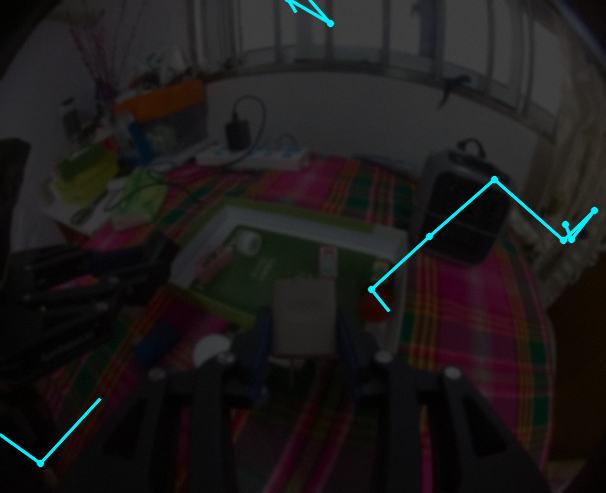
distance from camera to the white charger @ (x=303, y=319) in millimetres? The depth is 108 mm.
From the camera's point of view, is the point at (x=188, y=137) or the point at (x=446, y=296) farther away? I think the point at (x=188, y=137).
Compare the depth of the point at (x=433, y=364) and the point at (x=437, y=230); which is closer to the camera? It looks like the point at (x=433, y=364) is nearer.
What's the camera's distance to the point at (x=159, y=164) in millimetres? Estimated at 535 mm.
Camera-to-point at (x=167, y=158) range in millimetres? It's about 554 mm away.
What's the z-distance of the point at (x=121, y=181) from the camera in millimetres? It's 429 mm away.
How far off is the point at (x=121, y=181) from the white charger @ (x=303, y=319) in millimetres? They're about 591 mm apart.
